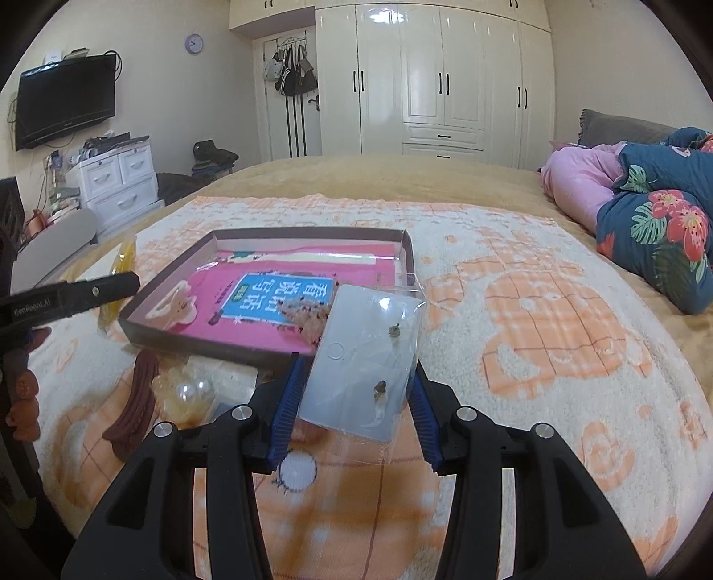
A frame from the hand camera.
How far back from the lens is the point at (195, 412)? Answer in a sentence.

The point at (195, 412) sits about 14.5 cm away.

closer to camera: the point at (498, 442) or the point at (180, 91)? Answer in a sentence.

The point at (498, 442) is closer to the camera.

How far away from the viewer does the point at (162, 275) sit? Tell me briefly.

Estimated at 29.3 cm.

